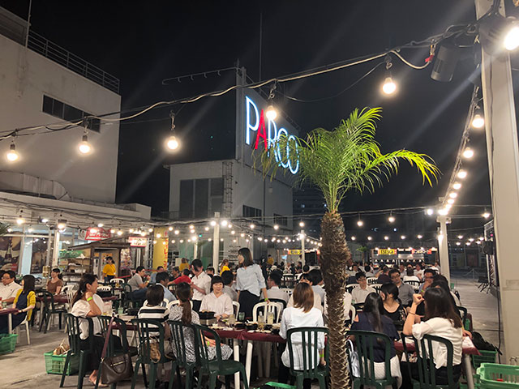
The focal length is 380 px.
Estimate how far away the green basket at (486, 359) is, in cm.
521.1
